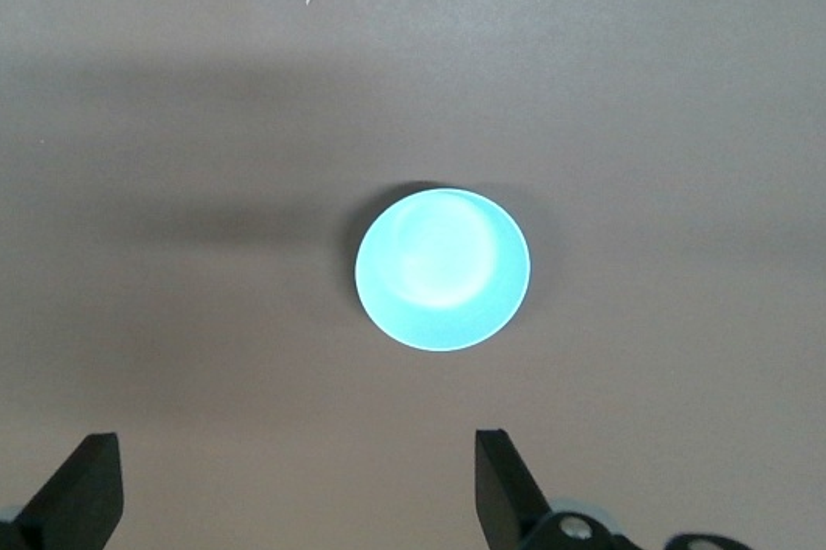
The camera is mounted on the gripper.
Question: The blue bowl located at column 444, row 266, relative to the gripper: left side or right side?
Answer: Right

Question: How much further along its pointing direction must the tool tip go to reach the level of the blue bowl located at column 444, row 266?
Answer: 292 mm

